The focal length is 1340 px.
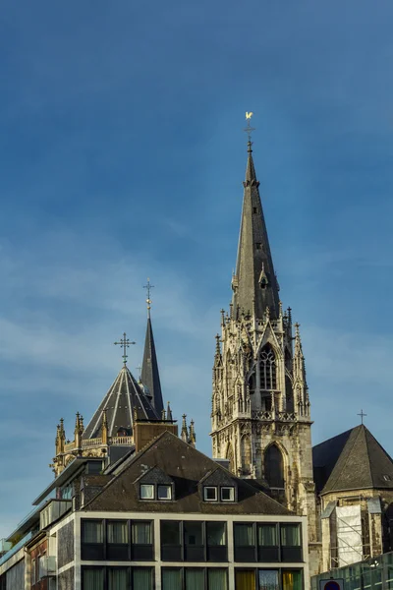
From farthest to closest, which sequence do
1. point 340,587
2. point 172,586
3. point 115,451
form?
point 115,451
point 172,586
point 340,587

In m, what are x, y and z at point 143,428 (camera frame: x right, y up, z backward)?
(-2.76, -6.99, -70.50)

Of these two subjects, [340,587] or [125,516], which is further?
[125,516]

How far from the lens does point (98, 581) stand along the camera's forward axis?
202 ft

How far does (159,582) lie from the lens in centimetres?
6203

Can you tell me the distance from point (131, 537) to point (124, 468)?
3.67m

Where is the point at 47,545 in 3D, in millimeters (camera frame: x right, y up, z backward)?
(-7618, -12798, -68688)

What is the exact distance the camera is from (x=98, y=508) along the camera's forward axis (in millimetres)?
62406

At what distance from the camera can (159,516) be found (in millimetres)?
62969

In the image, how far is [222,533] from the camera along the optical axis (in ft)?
209

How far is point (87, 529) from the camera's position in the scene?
62.0 m

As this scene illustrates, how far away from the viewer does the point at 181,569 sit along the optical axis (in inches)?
2461

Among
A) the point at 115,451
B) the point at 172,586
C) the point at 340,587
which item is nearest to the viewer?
the point at 340,587

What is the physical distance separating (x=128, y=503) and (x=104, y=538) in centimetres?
201

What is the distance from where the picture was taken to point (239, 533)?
6378 cm

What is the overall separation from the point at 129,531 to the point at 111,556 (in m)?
1.38

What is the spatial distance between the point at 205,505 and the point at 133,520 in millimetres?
3710

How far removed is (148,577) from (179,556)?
1.79 meters

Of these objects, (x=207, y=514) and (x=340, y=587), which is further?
(x=207, y=514)

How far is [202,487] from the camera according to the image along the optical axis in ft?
211

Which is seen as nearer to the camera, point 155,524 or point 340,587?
point 340,587

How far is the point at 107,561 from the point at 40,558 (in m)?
9.51

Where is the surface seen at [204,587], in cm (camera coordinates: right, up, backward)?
(39, -1363, -6256)
